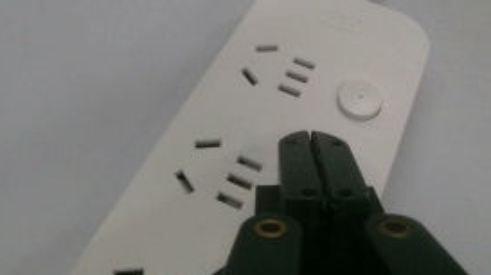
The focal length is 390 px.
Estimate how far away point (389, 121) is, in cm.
12.4
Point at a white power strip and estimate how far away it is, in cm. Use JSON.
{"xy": [315, 69], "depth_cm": 13.2}
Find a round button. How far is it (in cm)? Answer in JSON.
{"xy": [360, 103], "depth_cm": 12.4}
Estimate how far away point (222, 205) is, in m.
0.109
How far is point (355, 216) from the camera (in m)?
0.077
